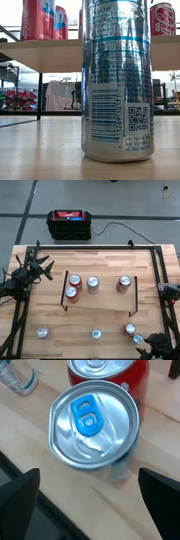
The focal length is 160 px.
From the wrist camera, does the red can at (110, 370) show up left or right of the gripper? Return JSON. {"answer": "right"}
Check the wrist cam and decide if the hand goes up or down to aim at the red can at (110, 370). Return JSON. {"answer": "up"}
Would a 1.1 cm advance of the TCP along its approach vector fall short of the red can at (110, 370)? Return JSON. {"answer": true}
